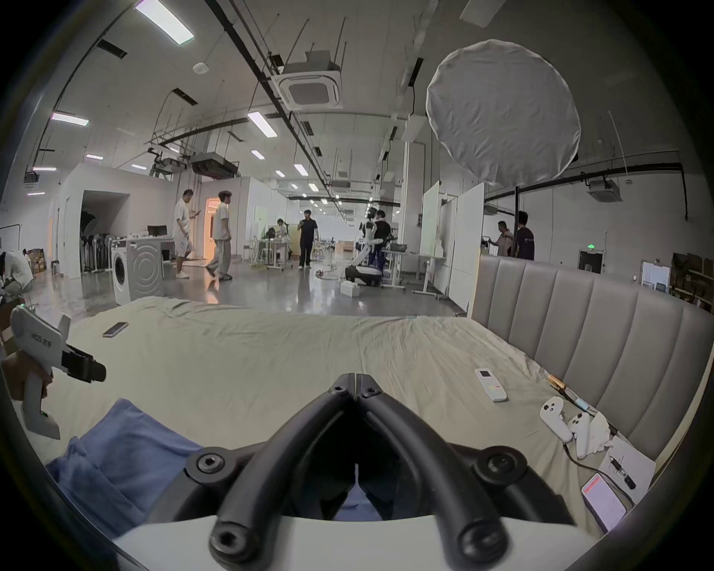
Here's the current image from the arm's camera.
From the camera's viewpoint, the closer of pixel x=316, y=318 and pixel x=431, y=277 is pixel x=316, y=318.
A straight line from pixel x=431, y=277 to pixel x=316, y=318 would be 3.88 metres long.
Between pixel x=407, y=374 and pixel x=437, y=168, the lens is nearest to pixel x=407, y=374.
